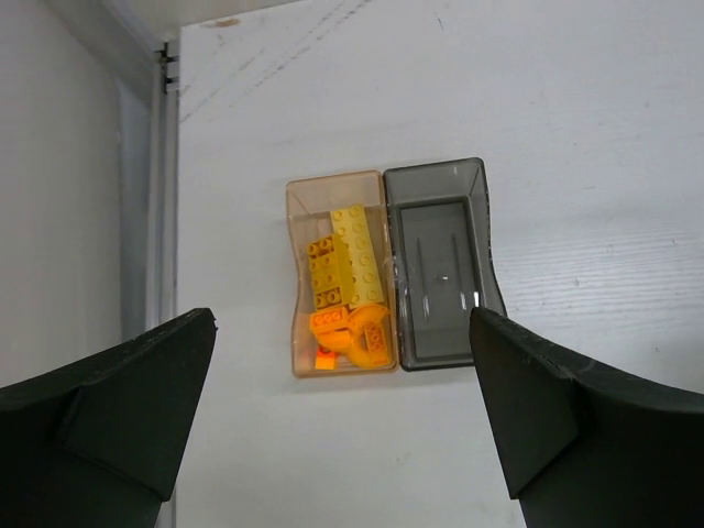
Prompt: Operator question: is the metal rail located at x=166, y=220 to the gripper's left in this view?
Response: Yes.

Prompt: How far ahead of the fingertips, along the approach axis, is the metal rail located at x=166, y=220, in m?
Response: 0.249m.

